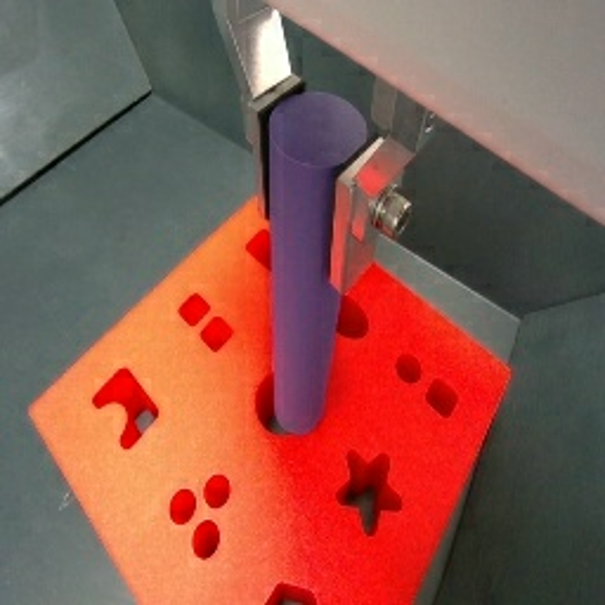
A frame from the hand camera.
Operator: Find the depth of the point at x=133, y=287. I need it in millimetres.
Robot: Close to 347 millimetres.
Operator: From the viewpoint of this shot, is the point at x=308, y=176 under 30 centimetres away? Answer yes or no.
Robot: Yes.
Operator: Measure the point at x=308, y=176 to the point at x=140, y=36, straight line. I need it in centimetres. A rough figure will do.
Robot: About 47 centimetres apart.
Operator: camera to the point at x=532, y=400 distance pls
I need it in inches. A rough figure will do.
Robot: Maybe 10 inches.
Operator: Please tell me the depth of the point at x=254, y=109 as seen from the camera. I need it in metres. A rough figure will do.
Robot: Close to 0.13 metres.
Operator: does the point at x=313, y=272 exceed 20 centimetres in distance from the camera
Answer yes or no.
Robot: No.
